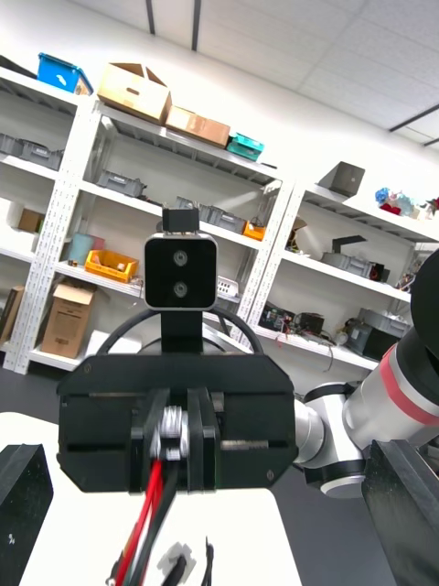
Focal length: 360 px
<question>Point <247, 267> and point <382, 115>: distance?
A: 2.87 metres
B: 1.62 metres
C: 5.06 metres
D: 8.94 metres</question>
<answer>B: 1.62 metres</answer>
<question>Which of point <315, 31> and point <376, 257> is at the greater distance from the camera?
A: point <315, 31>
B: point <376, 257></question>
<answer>B: point <376, 257></answer>
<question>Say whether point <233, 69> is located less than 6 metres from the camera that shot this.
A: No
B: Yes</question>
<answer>B: Yes</answer>
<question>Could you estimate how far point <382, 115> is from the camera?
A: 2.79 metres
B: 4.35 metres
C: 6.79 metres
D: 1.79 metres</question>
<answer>A: 2.79 metres</answer>
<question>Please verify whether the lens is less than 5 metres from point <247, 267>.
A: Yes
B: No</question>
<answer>A: Yes</answer>
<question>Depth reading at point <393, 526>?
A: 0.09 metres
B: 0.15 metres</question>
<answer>A: 0.09 metres</answer>
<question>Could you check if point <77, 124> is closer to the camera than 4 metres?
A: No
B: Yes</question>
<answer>B: Yes</answer>
